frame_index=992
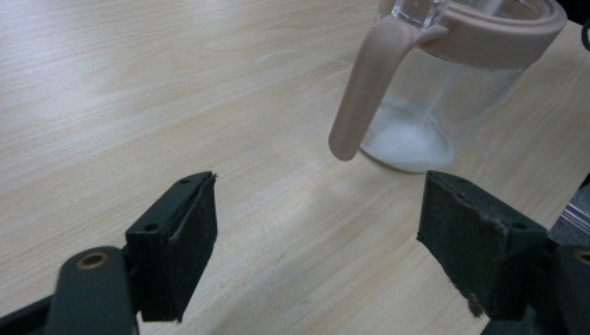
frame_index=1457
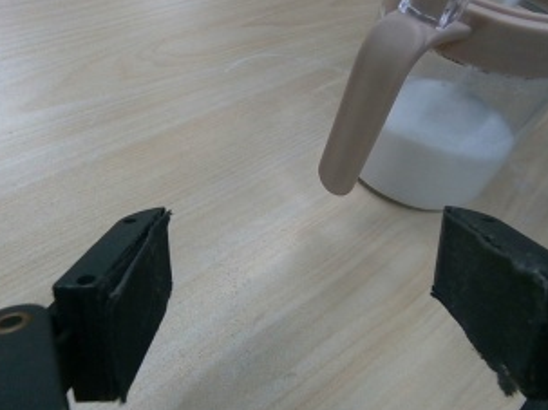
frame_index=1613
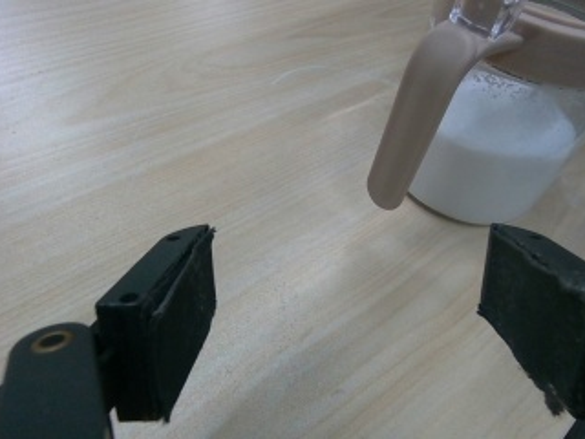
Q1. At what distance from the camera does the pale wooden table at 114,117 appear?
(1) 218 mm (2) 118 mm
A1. 1

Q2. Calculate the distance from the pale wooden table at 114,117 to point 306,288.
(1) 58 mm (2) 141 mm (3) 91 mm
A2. 2

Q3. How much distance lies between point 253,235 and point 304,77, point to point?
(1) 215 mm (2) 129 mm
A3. 2

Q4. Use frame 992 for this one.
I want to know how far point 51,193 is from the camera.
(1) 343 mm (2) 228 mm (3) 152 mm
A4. 3

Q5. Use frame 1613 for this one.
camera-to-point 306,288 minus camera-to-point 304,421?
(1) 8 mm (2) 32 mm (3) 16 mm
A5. 2

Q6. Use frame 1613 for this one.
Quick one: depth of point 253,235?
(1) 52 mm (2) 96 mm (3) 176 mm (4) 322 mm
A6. 3

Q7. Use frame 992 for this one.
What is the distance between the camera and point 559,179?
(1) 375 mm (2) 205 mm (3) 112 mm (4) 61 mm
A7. 2

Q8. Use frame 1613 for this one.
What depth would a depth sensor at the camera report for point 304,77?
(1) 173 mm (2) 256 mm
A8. 2

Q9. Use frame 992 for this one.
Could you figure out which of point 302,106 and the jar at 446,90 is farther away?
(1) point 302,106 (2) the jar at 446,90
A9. 1

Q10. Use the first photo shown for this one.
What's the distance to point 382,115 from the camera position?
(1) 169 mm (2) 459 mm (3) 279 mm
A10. 1

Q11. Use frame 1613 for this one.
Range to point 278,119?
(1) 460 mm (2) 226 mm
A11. 2

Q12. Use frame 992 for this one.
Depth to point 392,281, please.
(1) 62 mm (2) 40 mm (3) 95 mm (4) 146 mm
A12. 4

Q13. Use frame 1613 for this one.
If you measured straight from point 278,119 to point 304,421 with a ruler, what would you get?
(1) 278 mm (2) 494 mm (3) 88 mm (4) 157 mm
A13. 4

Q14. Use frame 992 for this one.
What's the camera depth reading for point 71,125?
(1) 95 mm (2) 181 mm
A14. 2

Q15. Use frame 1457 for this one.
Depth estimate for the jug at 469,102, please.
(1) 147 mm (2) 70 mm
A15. 1

